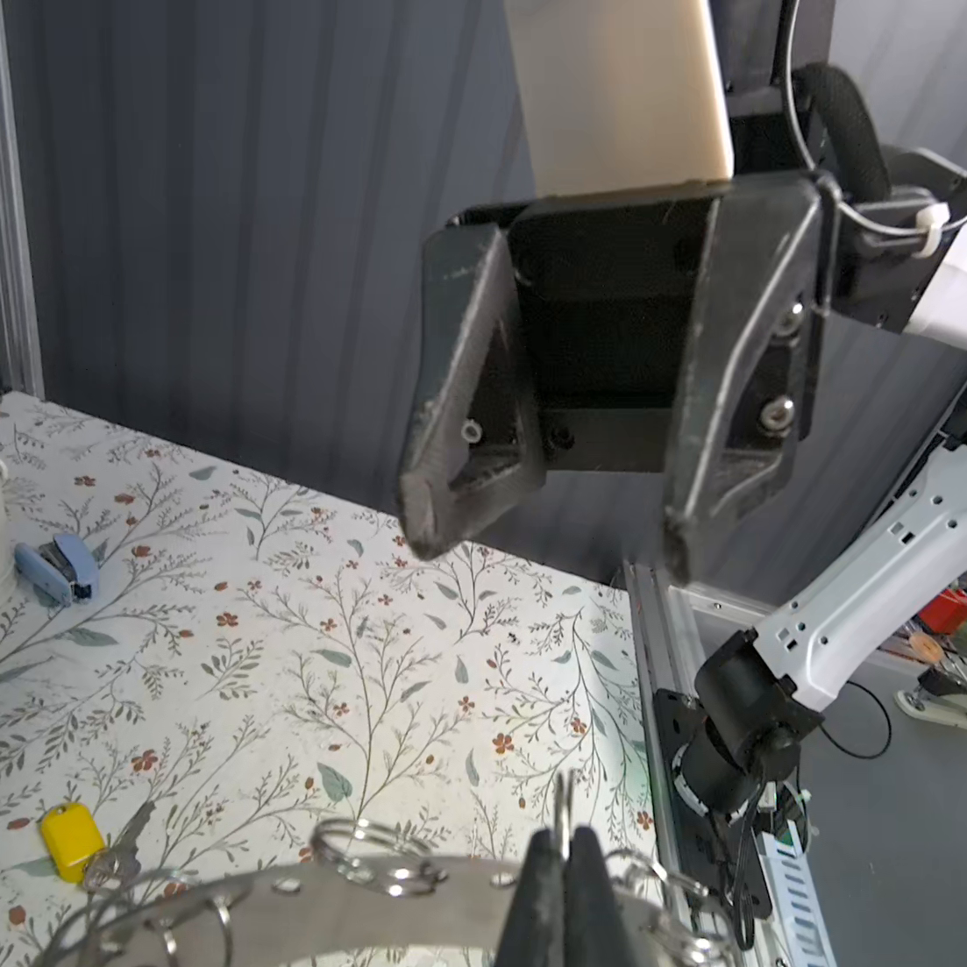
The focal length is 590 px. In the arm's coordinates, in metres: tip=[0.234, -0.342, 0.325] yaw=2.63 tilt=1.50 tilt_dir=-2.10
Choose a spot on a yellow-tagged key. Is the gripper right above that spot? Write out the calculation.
Yellow-tagged key: pixel (74, 843)
Where the gripper would land: below the image
Offset right in the image ≈ -0.193 m
Offset up in the image ≈ 0.150 m
Image right, in the arm's axes = (cos(yaw), sin(yaw)) = (cos(2.63), sin(2.63)) = (-0.872, 0.490)
Image up, in the arm's axes = (-sin(yaw), cos(yaw)) = (-0.490, -0.872)
Move = offset right × image right + offset up × image up = -0.193 × (-0.872, 0.490) + 0.150 × (-0.490, -0.872) = (0.095, -0.225) m
New position = tip + move = (0.234, -0.342) + (0.095, -0.225) = (0.329, -0.567) m
Length of the move = √(0.095² + (-0.225)²) = 0.244 m
Lined up (within 0.02 m)? 0.244 ≥ 0.02, so no
